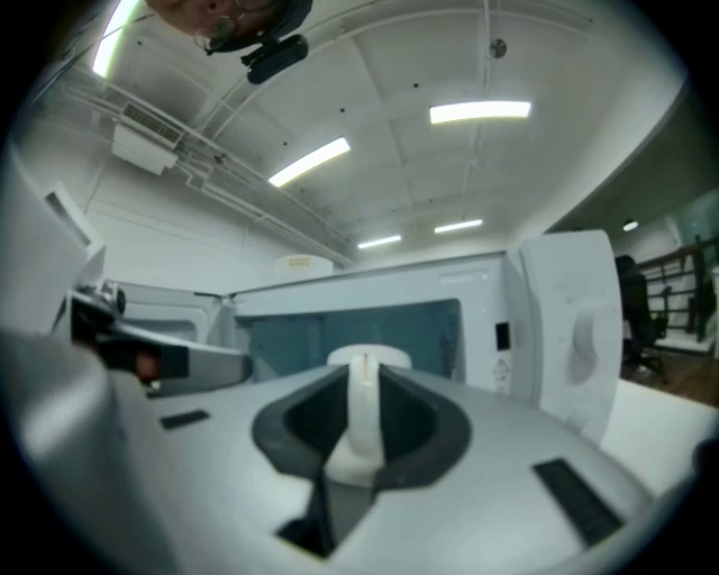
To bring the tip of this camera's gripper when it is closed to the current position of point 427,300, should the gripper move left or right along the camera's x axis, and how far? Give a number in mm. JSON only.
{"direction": "right", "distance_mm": 59}

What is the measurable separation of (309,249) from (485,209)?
5399 mm

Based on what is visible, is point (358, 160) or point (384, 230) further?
point (384, 230)

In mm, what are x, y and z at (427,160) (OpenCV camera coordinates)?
(1295, -2510, 2869)

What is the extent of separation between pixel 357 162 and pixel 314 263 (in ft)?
11.91

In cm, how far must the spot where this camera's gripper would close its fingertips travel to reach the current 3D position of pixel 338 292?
6.9

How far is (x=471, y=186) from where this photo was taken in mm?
3490

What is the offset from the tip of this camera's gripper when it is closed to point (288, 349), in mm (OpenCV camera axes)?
(-151, 86, 219)

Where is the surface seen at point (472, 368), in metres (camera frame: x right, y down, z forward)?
(0.087, 0.069, 0.114)

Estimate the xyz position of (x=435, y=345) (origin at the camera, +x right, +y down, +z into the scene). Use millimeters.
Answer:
(161, 138, 351)

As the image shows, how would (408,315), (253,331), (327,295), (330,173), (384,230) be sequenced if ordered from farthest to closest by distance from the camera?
(384,230)
(330,173)
(408,315)
(253,331)
(327,295)

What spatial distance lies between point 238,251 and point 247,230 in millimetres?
525

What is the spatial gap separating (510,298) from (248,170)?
10.627 ft

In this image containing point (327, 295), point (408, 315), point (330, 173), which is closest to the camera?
point (327, 295)

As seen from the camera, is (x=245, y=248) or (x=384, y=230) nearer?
(x=245, y=248)

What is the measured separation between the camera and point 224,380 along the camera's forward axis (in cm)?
8.6

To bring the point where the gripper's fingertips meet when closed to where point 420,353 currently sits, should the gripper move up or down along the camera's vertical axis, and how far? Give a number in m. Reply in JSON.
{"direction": "down", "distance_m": 0.105}

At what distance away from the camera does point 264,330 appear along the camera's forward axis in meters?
0.26

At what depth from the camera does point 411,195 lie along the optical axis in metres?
4.04

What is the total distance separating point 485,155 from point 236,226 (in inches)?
204.44

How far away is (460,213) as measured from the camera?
4603 millimetres

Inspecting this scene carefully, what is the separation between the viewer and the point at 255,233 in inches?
126.47

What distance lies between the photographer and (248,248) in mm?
3019

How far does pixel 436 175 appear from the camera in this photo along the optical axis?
329.9 cm

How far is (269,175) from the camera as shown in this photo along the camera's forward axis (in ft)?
9.77

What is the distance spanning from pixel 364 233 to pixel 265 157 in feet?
12.48
